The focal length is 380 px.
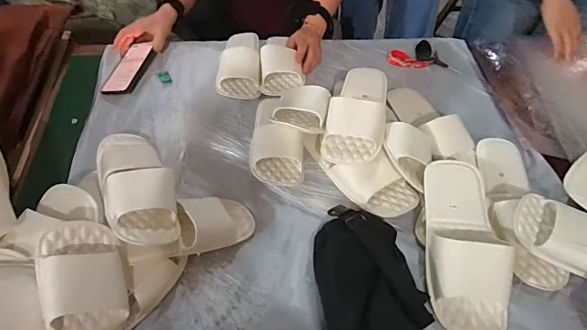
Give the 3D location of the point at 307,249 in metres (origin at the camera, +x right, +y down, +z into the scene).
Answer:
(0.021, 0.133, 0.593)

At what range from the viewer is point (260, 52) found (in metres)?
0.840

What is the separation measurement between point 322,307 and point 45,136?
0.620 meters

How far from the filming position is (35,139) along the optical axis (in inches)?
27.94

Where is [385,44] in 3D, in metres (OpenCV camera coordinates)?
(0.223, -0.296, 0.951)

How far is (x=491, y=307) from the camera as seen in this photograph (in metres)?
0.552

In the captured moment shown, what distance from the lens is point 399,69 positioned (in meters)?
0.898

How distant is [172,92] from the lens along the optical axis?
0.796 metres

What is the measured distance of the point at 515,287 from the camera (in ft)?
1.904

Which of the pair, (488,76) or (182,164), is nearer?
(182,164)

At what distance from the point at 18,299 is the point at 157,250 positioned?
0.179m

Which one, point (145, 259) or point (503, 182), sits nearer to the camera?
point (145, 259)

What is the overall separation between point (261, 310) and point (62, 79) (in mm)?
685

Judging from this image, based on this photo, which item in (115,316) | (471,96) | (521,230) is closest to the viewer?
(115,316)

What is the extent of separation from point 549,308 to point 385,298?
0.269 metres

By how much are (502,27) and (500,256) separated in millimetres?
756

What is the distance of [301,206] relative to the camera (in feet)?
2.106

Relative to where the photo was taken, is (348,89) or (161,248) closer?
(161,248)

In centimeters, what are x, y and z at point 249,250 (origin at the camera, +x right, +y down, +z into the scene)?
(-7.0, 13.5, 58.5)

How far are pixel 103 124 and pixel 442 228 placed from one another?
2.127 feet

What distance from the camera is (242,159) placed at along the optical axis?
691 millimetres

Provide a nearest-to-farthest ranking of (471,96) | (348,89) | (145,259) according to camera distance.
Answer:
(145,259)
(348,89)
(471,96)

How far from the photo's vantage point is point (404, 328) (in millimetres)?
471
